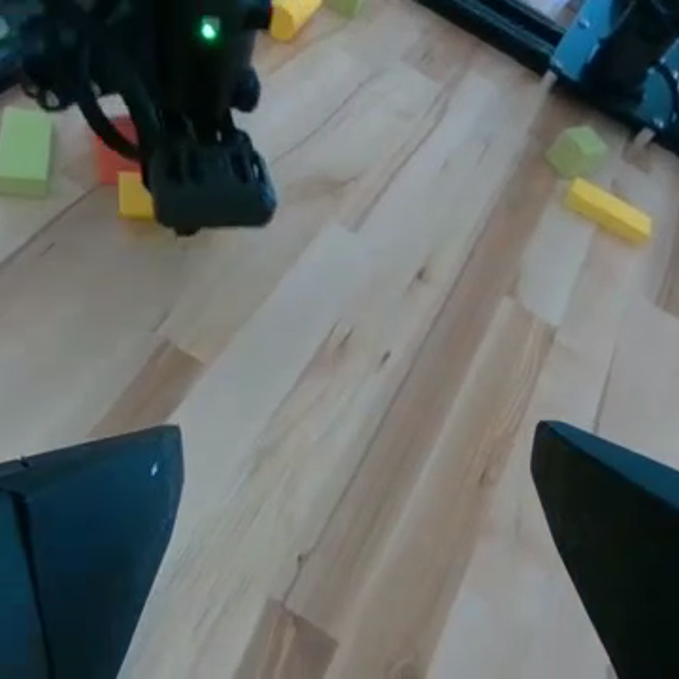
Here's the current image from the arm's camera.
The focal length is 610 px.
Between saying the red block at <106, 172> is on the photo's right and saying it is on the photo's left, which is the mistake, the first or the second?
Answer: the first
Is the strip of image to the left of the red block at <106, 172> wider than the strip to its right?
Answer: no
